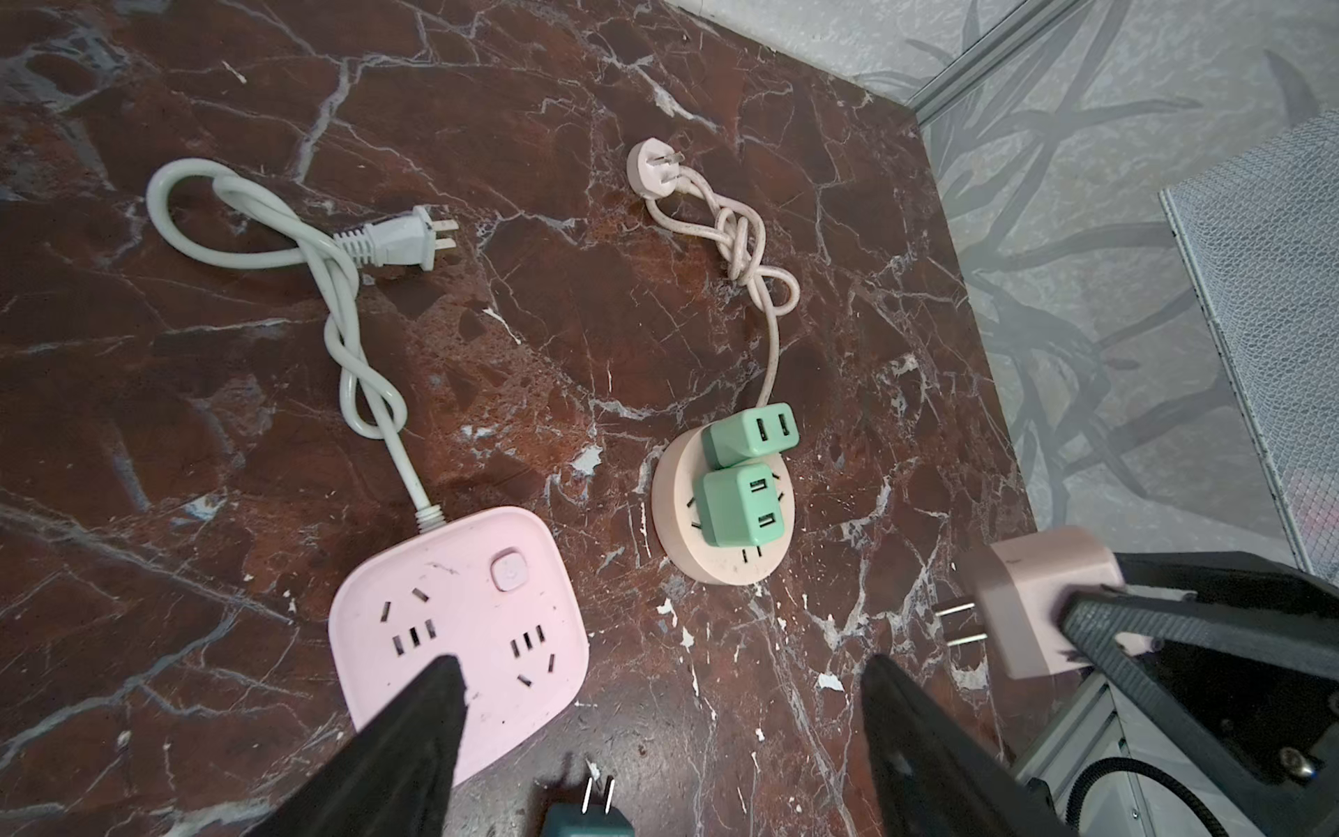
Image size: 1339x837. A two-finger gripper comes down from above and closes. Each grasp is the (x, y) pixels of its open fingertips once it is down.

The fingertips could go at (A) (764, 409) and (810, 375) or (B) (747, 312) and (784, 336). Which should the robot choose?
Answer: B

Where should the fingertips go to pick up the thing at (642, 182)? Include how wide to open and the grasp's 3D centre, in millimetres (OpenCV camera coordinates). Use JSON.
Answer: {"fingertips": [[713, 277], [750, 240]], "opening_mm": 58, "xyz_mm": [52, -118, 374]}

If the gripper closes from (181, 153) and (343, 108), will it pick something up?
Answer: No

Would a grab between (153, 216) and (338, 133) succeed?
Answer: No

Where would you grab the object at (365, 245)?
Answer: [[299, 368], [388, 317]]

